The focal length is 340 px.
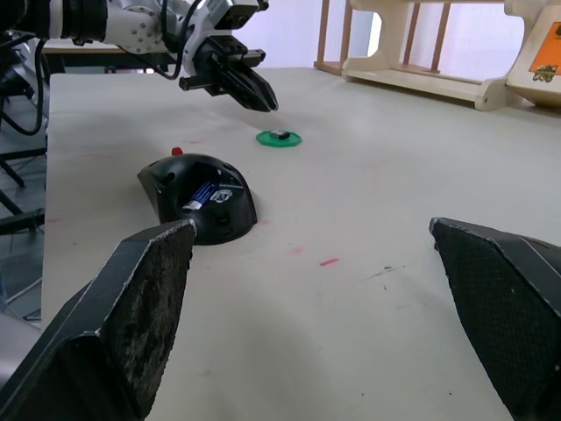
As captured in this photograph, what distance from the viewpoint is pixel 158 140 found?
13.60 inches

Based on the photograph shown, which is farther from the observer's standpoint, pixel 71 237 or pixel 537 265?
pixel 71 237

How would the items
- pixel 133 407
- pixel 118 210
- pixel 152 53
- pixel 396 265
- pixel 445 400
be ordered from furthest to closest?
pixel 152 53 → pixel 118 210 → pixel 396 265 → pixel 445 400 → pixel 133 407

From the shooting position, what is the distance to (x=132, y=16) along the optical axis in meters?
0.375

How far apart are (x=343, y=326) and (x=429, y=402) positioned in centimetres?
4.2

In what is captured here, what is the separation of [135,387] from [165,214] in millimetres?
152

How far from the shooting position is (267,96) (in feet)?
1.200

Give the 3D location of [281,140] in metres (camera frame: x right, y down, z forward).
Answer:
(0.001, -0.069, 0.354)

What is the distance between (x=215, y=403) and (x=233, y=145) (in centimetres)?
26.7

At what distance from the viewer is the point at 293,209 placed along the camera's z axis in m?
0.239

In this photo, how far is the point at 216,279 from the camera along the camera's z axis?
0.170m

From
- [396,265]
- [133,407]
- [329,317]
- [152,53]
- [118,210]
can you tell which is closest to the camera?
[133,407]

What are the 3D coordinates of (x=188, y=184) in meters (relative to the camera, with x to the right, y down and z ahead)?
(-0.057, -0.015, 0.213)

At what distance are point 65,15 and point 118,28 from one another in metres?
0.050

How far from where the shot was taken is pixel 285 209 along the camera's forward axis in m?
0.238

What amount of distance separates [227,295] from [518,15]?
0.608 meters

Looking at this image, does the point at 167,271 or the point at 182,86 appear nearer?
the point at 167,271

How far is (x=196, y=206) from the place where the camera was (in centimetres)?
20.1

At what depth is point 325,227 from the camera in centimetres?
21.9

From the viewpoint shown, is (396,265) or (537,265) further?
(396,265)

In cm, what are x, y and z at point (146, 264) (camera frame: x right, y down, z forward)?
(-2.7, 1.1, 7.0)

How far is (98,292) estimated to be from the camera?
0.062 meters

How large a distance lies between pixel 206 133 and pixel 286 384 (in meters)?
0.301
